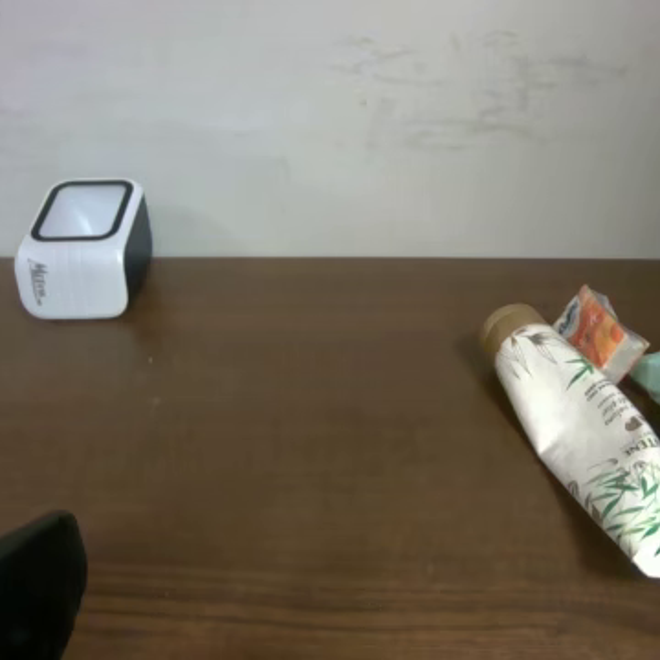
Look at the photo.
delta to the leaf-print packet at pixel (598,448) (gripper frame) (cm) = 12.1 to the right; 12.4 down; 19.8 forward
